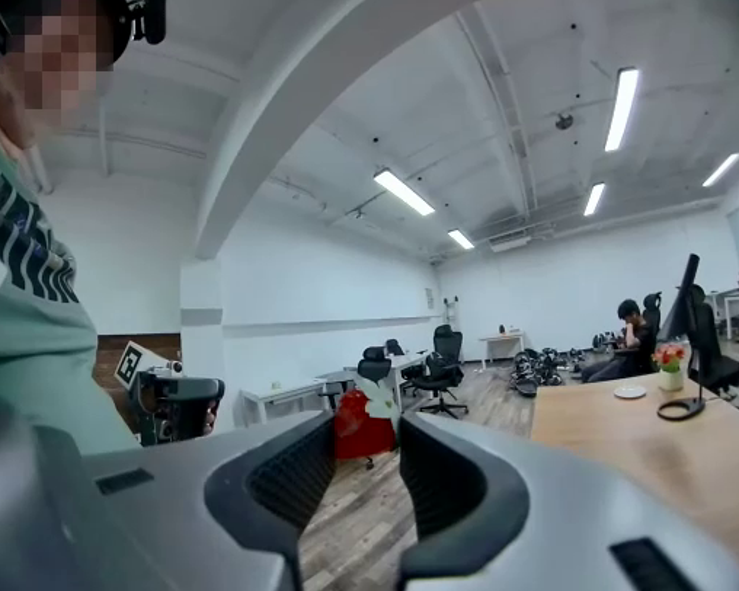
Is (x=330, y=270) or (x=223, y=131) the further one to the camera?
(x=330, y=270)

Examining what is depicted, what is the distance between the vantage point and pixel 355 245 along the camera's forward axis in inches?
155.31

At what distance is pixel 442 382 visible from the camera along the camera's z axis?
7.976 feet

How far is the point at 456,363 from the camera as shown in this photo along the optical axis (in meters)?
2.539

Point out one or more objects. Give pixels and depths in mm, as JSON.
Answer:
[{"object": "small red strawberry", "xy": [358, 431], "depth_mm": 91}]

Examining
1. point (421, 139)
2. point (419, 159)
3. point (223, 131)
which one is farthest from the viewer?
point (419, 159)

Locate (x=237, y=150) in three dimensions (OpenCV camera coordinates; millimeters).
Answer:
(-657, -735, 905)

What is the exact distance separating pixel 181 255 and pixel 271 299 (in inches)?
44.83

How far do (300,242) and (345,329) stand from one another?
4.917 ft

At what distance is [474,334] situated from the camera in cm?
554.0

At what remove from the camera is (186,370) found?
1665 millimetres

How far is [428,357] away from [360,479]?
173.2 centimetres

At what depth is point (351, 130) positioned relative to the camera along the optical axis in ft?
7.048

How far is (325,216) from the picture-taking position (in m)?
3.364

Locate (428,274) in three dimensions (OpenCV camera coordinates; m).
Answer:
(1.628, -0.593, 5.956)

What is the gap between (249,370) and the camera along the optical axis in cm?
225.5

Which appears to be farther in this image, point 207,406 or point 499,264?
point 499,264

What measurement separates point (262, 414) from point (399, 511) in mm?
1436
